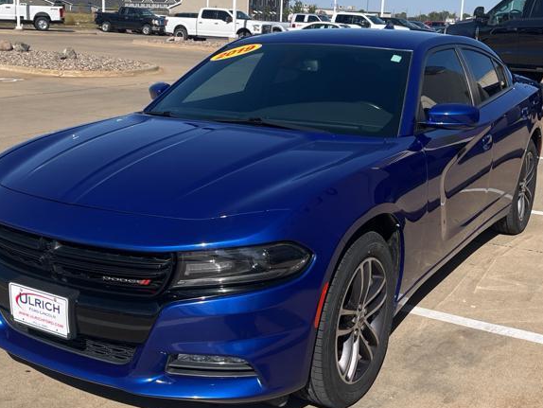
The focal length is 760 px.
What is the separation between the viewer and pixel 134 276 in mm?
2762

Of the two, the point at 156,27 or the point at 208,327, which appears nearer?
the point at 208,327

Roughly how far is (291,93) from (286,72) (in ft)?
0.66

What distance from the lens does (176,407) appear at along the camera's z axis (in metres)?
3.30

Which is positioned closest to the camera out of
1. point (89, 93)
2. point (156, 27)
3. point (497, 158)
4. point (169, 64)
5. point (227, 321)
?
point (227, 321)

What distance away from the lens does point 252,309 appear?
107 inches

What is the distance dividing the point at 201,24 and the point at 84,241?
3784 centimetres

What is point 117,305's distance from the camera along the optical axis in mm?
2787

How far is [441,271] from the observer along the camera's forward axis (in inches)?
202

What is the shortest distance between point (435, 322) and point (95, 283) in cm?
219

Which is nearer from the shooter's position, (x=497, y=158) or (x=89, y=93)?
(x=497, y=158)

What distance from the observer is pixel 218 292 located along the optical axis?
272 centimetres

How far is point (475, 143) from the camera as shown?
4.56 metres

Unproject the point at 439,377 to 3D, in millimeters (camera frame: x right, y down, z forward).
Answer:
(793, 818, 3686)

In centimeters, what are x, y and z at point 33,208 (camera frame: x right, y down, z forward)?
(-95, 2, 302)

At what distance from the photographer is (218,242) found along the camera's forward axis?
107 inches

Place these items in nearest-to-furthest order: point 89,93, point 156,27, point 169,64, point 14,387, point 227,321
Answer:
1. point 227,321
2. point 14,387
3. point 89,93
4. point 169,64
5. point 156,27

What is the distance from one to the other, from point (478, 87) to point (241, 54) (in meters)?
1.61

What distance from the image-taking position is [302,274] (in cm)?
284

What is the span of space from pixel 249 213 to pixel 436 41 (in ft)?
7.70

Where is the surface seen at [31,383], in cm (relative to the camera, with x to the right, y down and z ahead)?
(-110, 82, 348)

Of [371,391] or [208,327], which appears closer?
[208,327]

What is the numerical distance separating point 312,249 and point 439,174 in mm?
1372
